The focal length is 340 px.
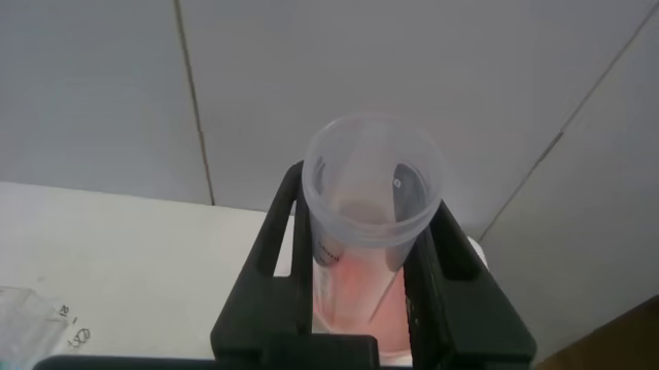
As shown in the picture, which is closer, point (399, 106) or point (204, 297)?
point (399, 106)

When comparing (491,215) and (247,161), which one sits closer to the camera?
(247,161)

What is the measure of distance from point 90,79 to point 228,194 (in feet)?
0.660

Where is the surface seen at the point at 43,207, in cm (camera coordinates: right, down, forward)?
(-38.1, 2.5, 44.4)

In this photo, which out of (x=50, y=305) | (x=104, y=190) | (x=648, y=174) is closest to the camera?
(x=50, y=305)

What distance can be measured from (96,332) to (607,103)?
56.8cm

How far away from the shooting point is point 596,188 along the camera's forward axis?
41.2 centimetres

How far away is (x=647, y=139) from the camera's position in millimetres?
357

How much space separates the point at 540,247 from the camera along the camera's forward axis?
0.507 metres

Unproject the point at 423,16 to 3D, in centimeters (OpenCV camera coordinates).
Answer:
(8.2, -14.7, 28.3)

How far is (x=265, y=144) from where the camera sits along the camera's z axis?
39.2 centimetres

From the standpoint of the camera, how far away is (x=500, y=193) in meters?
0.431

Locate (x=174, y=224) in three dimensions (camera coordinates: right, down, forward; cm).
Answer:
(-20.5, 4.8, 44.7)

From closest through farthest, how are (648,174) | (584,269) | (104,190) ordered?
1. (648,174)
2. (104,190)
3. (584,269)

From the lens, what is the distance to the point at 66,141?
0.405 meters

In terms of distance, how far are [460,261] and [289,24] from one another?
276 millimetres

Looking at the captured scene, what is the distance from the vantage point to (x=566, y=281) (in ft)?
1.879

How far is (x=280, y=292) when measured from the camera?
2.94 inches

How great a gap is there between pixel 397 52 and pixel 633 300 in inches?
26.33

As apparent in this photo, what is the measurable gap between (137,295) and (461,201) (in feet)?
1.355

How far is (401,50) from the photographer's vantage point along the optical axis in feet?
1.001

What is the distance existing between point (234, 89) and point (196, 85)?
39 millimetres
